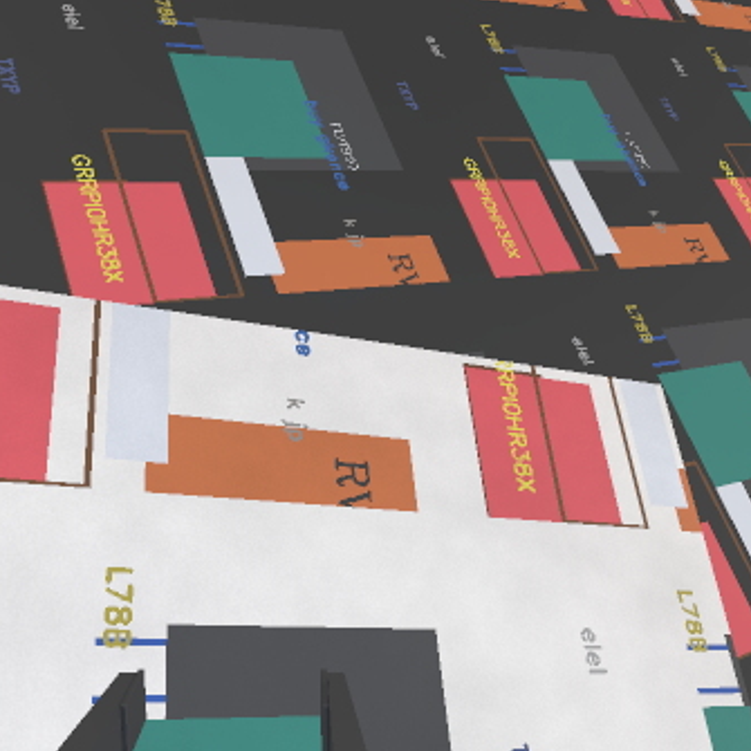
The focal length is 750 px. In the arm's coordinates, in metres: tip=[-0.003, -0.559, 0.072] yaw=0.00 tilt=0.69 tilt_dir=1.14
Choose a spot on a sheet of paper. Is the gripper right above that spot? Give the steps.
Sheet of paper: pixel (229, 568)
Spot straight below the gripper: (192, 717)
Gap right in the picture ~ 0.008 m
Gap up in the picture ~ 0.040 m
Picture right, in the arm's axes = (cos(yaw), sin(yaw)) = (cos(0.00), sin(0.00)) = (1.000, 0.000)
Picture up, in the arm's axes = (-sin(yaw), cos(yaw)) = (0.000, 1.000)
Move = gap right * picture right + gap up * picture up = 0.008 * (1.000, 0.000) + 0.040 * (0.000, 1.000) = (0.008, 0.040) m
Target = tip + move = (-0.003, -0.559) + (0.008, 0.040) = (0.005, -0.519) m
Distance to move = sqrt(0.008**2 + 0.040**2) = 0.041 m
Lined up (within 0.02 m)? 0.041 >= 0.02, so no
